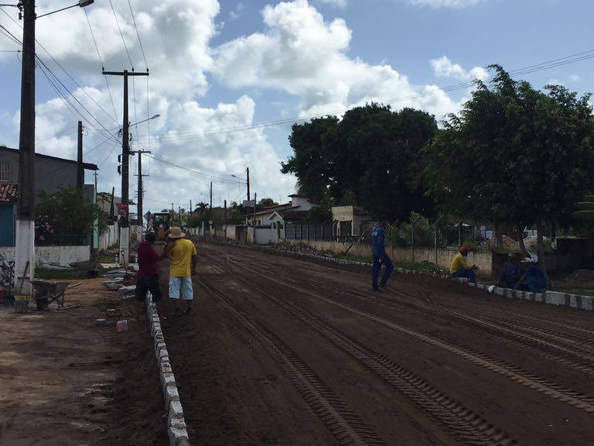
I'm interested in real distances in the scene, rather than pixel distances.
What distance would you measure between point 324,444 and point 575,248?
19.8m

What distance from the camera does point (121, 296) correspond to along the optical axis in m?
19.6

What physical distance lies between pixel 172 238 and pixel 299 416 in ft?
27.4

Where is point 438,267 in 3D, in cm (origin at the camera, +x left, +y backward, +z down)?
(-523, -2807, 165)

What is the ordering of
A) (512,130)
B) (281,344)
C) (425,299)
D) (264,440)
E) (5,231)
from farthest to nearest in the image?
(5,231) > (512,130) > (425,299) > (281,344) > (264,440)

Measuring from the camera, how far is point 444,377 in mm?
8307

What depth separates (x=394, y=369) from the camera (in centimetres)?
885

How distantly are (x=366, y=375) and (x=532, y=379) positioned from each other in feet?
5.95

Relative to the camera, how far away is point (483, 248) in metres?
27.0

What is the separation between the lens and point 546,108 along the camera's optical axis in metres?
20.8

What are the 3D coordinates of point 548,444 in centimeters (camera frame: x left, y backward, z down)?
(-192, -575, 169)

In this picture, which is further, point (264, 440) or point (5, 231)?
point (5, 231)

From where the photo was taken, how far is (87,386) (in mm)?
9149

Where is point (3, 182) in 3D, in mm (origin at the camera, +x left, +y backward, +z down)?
(14837, -40042, -2074)

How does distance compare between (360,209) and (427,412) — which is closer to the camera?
(427,412)

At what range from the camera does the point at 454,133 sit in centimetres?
2270

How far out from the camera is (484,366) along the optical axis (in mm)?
8837

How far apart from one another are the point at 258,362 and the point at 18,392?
108 inches

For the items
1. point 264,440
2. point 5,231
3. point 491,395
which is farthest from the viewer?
point 5,231

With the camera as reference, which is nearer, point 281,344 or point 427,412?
point 427,412

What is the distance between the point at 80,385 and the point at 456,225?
29.3 m

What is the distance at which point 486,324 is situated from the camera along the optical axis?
12.6m

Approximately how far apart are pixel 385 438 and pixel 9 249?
24597mm
